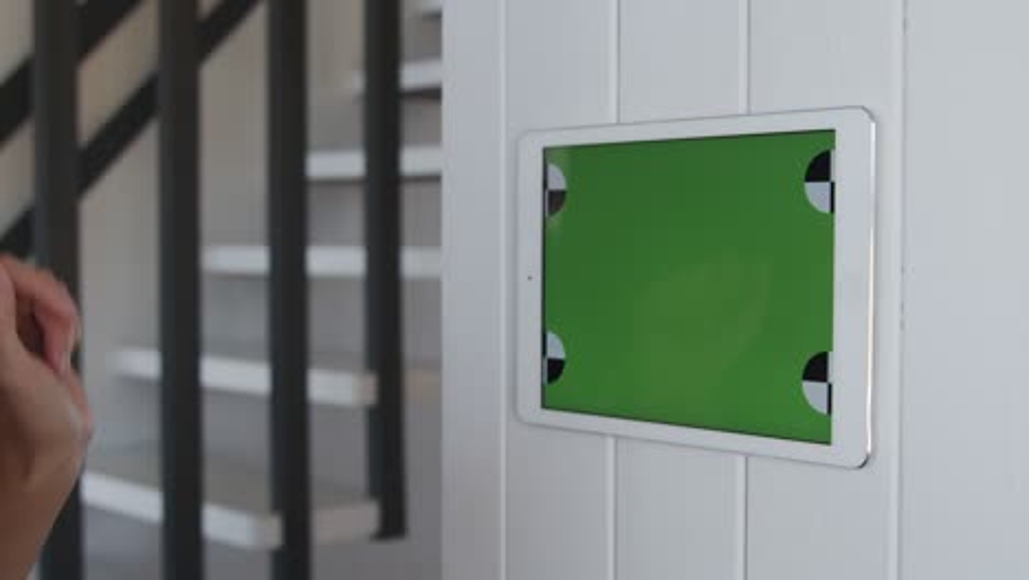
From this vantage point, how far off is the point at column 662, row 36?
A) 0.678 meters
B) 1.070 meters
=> B
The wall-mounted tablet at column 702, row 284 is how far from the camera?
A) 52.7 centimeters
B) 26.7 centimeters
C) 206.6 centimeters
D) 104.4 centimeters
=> D
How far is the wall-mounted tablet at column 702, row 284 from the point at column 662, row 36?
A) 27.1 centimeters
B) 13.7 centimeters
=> B
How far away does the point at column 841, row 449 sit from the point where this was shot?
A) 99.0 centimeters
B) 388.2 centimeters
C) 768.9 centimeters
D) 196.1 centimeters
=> A
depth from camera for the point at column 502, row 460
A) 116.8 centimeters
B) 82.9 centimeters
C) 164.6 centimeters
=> A
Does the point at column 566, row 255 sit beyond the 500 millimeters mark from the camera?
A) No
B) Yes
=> B
